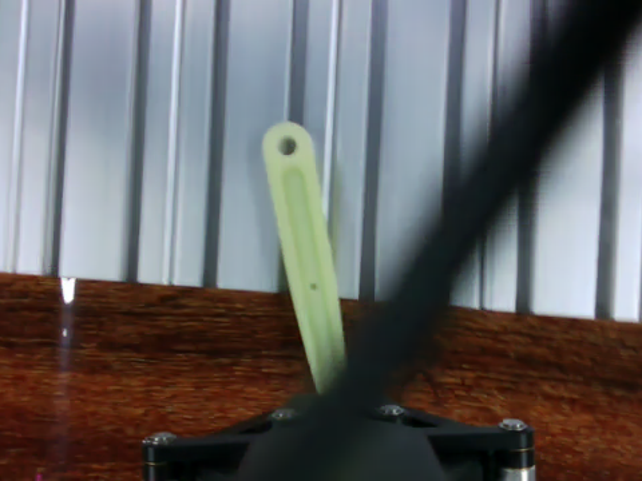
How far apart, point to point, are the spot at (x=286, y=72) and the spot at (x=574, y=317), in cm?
19.0

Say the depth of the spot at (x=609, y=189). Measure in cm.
30.0

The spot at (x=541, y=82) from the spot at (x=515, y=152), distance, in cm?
3.8

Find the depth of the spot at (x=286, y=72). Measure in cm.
30.9

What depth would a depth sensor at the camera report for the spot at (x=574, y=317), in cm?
29.9

